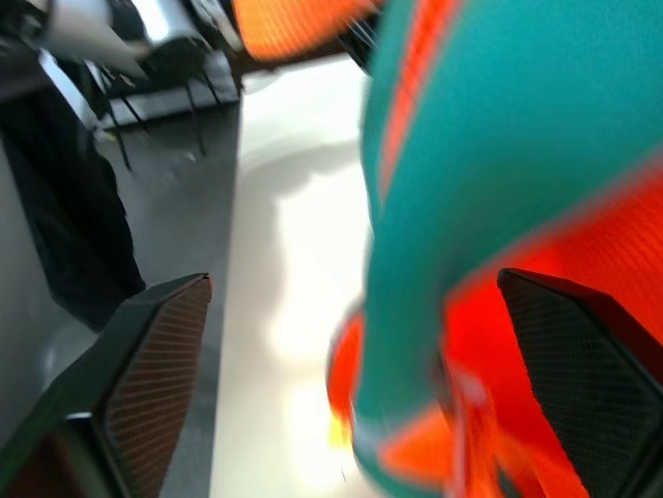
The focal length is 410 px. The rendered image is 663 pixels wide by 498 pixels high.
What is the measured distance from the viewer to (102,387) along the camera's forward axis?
0.185 feet

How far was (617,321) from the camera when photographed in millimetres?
68

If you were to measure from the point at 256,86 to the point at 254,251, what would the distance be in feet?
1.251

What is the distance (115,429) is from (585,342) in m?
0.077

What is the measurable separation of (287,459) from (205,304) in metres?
0.165

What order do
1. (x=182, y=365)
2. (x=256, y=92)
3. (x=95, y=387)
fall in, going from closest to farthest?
(x=95, y=387), (x=182, y=365), (x=256, y=92)

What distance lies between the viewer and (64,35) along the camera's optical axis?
292 mm

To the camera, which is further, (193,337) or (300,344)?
(300,344)

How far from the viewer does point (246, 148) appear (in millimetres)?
499

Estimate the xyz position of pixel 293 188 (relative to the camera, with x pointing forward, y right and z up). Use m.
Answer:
(0.421, -0.033, 0.062)

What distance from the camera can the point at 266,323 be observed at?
296 mm

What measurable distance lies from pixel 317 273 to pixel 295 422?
0.124 meters

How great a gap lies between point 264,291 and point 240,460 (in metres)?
0.128

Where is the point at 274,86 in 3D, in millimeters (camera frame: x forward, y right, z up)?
(625, -79, 250)

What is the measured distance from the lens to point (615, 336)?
0.211 feet

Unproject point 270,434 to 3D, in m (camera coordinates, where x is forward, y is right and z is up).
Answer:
(0.235, -0.032, -0.109)

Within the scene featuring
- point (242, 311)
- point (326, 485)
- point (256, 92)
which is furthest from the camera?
point (256, 92)

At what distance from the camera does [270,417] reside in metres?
0.242

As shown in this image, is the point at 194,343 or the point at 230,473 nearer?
the point at 194,343

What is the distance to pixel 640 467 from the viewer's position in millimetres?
60

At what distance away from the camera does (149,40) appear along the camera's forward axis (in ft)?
1.106

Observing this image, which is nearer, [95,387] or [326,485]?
[95,387]
